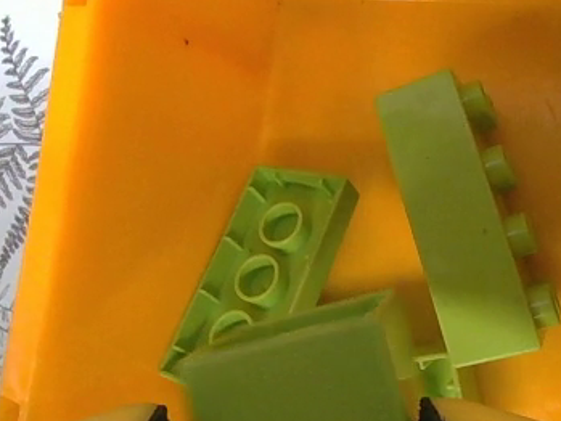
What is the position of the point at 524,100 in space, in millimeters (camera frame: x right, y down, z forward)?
(63, -28, 160)

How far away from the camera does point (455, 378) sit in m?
0.146

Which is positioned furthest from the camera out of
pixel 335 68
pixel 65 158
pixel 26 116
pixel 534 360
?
pixel 26 116

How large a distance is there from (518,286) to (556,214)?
0.115 ft

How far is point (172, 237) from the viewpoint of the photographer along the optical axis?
0.157m

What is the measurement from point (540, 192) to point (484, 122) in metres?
0.028

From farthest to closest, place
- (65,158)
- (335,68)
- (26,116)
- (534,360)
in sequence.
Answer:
(26,116), (335,68), (534,360), (65,158)

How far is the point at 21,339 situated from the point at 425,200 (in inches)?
3.55

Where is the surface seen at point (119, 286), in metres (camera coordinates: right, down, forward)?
(-0.037, 0.017, 0.144)

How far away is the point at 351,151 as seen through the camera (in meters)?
0.180

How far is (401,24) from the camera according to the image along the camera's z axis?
0.574ft

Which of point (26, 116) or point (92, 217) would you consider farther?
point (26, 116)

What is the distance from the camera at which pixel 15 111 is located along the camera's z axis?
0.797ft

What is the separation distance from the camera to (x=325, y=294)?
7.14 inches

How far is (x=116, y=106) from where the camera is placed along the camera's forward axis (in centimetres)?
13.4

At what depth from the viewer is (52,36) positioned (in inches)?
9.32

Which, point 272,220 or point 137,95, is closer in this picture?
point 137,95

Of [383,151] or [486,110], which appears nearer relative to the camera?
[486,110]

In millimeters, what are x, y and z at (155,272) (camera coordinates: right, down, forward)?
(-30, 15, 154)

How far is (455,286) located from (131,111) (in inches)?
3.17

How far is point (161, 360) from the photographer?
0.162 meters

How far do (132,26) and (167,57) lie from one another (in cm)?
1.3

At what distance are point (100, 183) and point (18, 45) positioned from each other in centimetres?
14.1
